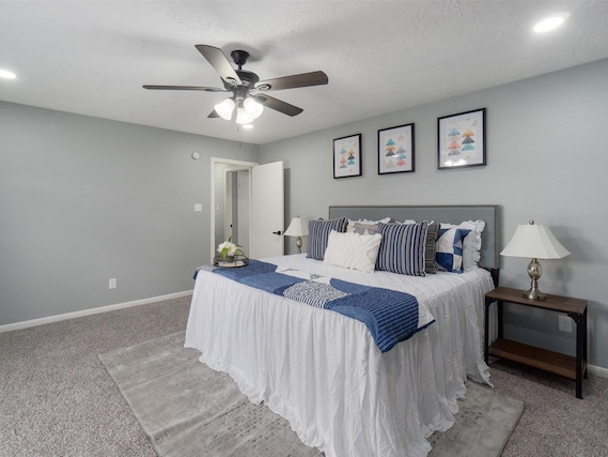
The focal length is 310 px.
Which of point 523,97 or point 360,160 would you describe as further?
point 360,160

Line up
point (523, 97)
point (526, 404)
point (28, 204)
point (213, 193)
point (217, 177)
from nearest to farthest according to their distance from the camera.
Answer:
1. point (526, 404)
2. point (523, 97)
3. point (28, 204)
4. point (213, 193)
5. point (217, 177)

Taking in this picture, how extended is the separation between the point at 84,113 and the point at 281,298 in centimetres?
339

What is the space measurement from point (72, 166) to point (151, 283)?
1.72 metres

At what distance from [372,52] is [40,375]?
11.5 ft

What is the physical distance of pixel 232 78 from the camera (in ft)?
6.61

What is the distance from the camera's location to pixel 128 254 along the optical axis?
3.93 metres

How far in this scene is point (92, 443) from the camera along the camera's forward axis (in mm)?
1645

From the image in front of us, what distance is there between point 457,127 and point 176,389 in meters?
3.34

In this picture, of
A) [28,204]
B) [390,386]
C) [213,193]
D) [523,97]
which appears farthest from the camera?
[213,193]

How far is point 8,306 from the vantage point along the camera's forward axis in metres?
3.14

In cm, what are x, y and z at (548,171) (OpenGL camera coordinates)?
(201, 47, -259)

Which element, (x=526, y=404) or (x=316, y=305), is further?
(x=526, y=404)

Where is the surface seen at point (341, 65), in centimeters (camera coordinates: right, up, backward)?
(29, 128, -243)

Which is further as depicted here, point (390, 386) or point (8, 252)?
point (8, 252)

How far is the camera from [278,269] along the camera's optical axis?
107 inches

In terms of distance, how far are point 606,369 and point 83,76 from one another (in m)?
4.78

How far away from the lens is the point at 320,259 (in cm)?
331

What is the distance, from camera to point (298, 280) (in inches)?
88.6

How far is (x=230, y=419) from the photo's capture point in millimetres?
1861

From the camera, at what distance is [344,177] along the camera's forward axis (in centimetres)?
405

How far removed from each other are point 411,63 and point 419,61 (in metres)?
0.06

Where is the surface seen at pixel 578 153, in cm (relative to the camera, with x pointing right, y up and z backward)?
(214, 58, -246)
